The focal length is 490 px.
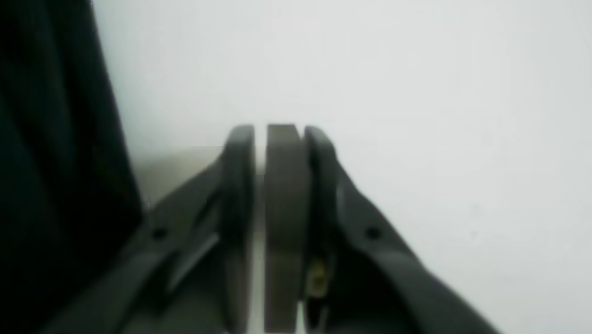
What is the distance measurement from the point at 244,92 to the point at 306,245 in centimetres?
4.8

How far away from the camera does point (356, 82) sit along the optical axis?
0.121 m

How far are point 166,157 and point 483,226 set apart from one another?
3.15 inches

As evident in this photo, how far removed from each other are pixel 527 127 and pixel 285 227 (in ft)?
0.208

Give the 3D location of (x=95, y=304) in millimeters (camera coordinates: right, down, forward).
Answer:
(-28, 19, 66)

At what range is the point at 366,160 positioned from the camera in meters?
0.120

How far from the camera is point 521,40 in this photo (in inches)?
4.62

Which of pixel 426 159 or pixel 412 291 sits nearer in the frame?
pixel 412 291

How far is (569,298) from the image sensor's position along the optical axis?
113mm

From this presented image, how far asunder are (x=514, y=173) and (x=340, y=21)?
56mm

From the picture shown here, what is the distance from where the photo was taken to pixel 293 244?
0.309ft

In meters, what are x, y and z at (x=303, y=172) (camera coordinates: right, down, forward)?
(0.001, 0.001, 0.097)

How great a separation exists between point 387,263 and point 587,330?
0.066 m

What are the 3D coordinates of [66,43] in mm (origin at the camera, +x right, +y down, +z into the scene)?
(-59, -32, 124)

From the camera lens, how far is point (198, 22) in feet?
0.419

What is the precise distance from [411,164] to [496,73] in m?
0.029

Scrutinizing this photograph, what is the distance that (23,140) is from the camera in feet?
0.391

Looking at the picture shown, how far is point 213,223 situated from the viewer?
87 mm

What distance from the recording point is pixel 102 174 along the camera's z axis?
4.83 inches

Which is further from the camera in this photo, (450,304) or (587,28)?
(587,28)
